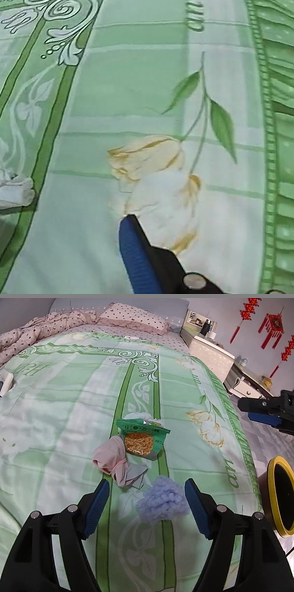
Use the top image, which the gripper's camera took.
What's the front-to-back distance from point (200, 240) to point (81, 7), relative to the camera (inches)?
7.4 inches
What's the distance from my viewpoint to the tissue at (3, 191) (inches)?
10.0 inches
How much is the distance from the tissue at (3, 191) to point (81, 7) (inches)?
12.0 inches
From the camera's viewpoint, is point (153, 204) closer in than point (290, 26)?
Yes
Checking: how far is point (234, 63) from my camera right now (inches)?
12.3 inches
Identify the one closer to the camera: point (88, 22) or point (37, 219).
Point (37, 219)
